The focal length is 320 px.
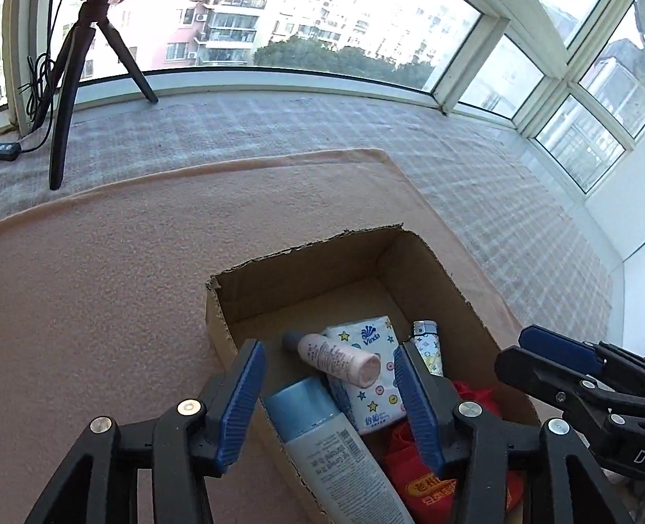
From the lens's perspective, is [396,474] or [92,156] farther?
[92,156]

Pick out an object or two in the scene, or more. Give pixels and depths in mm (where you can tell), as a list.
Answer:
- patterned lighter [426, 350]
- checked grey cloth [277, 125]: 405 mm
- red bag [436, 483]
- big blue-capped lotion bottle [344, 467]: 150 mm
- Vinda tissue pack [380, 406]: 186 mm
- cardboard box [298, 273]: 219 mm

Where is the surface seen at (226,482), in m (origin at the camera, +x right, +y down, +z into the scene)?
(-0.061, 0.137, 0.155)

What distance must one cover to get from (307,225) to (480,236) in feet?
0.904

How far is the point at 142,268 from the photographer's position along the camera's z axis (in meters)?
0.218

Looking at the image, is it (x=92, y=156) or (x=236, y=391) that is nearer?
(x=236, y=391)

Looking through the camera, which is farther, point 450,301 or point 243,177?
point 243,177

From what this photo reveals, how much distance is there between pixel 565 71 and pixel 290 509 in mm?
1581

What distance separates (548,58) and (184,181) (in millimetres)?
1188

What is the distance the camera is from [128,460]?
0.062 metres

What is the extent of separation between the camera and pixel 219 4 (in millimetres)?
327

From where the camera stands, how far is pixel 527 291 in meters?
0.396

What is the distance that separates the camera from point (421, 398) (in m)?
0.083

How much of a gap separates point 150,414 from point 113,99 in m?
0.396

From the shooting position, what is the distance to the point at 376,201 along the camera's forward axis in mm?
370

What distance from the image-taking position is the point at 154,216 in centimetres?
24.8

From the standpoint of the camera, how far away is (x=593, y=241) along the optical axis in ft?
2.484

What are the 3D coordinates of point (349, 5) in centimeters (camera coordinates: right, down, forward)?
(4.5, -45.6, 42.3)
